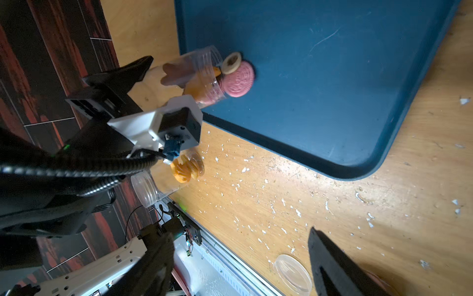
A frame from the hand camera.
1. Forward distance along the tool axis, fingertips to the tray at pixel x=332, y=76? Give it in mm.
Approx. 104 mm
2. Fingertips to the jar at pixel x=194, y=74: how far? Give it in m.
Approx. 0.162 m
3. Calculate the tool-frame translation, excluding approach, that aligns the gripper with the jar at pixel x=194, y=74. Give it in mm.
Left by 52 mm; up by 73 mm
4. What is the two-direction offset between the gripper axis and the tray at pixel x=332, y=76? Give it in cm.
Right by 8.6 cm; up by 7.3 cm
